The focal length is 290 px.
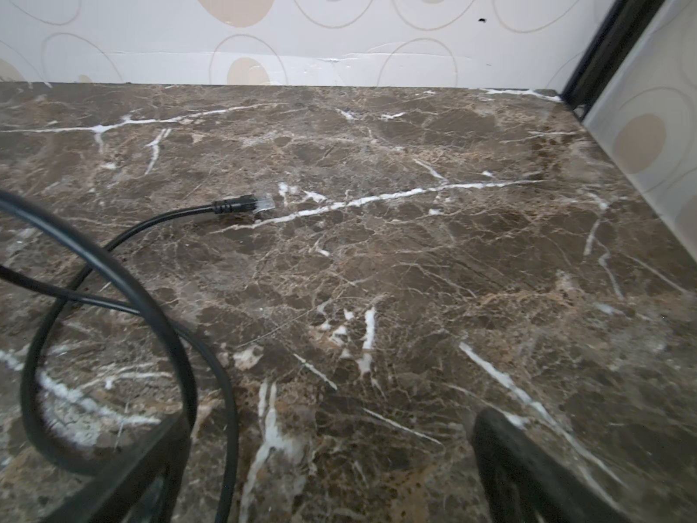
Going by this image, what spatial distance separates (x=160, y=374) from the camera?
0.516 ft

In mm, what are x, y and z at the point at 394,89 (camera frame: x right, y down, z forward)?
(53, -191, 351)

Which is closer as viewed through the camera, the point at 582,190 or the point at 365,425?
the point at 365,425

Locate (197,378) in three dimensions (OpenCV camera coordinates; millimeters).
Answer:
(-83, 60, 157)

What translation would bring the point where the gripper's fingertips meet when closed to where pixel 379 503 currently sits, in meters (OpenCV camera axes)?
(0.020, 0.051, 0.038)

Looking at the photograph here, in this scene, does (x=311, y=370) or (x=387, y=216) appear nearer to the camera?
(x=311, y=370)

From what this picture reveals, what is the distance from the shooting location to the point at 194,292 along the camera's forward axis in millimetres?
186

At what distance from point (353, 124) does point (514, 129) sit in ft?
0.537

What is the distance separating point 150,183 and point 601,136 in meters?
0.506

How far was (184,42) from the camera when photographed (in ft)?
1.156

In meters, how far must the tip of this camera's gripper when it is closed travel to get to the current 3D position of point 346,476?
0.061

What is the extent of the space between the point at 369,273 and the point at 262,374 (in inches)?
3.55

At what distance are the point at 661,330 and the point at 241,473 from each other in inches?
9.84

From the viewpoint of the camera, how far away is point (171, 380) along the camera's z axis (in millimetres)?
156

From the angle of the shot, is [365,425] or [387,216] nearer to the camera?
[365,425]

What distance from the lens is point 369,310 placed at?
18.6cm

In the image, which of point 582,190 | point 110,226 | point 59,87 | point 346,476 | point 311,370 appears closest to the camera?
point 346,476

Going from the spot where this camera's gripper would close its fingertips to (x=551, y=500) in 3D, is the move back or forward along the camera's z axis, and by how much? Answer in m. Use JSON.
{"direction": "back", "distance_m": 0.028}

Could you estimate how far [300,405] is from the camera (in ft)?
0.501

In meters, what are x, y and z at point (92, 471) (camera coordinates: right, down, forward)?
(-0.119, 0.091, 0.130)

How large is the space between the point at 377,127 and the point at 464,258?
0.537ft

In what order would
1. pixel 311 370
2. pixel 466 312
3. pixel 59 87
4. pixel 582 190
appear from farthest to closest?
pixel 59 87 > pixel 582 190 > pixel 466 312 > pixel 311 370

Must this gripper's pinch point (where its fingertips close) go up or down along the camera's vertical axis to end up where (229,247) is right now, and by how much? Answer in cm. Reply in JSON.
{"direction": "up", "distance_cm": 5.9}

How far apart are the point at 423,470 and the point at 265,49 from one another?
1.412 feet

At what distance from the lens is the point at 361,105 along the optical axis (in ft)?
1.071

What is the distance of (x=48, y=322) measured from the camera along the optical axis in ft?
0.542

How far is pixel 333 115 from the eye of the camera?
314 millimetres
